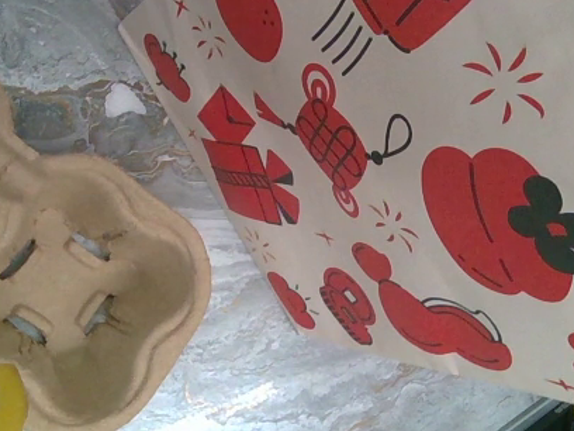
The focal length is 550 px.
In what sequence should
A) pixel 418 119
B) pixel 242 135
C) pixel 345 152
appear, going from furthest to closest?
1. pixel 242 135
2. pixel 345 152
3. pixel 418 119

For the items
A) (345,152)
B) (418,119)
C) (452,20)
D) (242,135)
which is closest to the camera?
(452,20)

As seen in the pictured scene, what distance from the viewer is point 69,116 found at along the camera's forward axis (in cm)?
27.3

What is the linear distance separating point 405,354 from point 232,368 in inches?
4.18

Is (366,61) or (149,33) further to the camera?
(149,33)

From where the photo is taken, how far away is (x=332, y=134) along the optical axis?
211mm

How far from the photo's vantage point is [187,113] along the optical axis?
0.932ft

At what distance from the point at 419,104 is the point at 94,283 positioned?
18.1 cm

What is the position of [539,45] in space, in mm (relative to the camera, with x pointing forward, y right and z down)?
(134, 63, -42)

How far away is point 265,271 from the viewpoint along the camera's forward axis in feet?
1.057

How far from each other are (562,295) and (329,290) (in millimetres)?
126

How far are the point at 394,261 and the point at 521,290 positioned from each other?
2.15 inches

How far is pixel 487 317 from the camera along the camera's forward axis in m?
0.203

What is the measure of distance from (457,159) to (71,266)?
0.187 metres

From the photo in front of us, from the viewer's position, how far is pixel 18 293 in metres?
0.252

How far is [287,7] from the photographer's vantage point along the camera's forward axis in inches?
7.53

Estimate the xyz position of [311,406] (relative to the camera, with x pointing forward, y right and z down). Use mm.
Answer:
(350, 15, 118)

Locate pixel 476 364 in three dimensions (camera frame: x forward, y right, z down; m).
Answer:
(0.226, 0.077, 0.060)

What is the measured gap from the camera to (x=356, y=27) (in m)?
0.173

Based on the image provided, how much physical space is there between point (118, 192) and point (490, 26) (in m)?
0.164

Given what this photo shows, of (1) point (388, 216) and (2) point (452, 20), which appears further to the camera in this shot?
(1) point (388, 216)

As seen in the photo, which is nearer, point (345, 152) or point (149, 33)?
point (345, 152)

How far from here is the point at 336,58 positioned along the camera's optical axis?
187 mm
